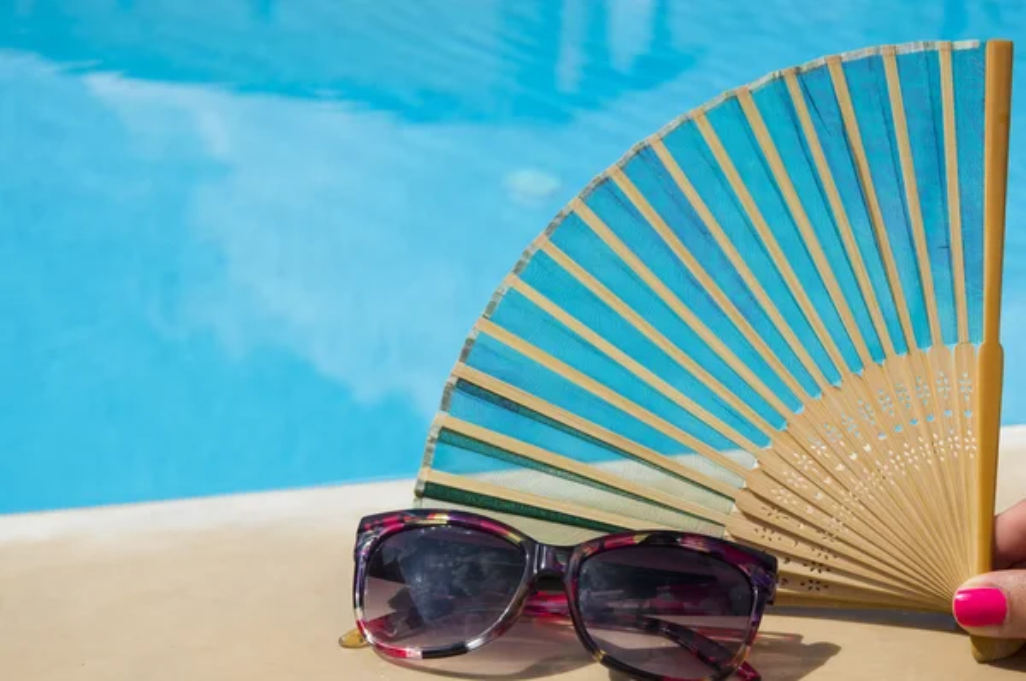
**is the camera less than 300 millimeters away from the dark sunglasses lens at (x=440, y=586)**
No

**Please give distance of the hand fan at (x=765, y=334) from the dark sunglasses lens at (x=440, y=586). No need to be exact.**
14 centimeters

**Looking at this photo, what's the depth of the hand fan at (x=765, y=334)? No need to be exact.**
58 centimeters

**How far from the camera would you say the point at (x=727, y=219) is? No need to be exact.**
59 centimeters

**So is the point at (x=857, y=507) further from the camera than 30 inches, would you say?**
No

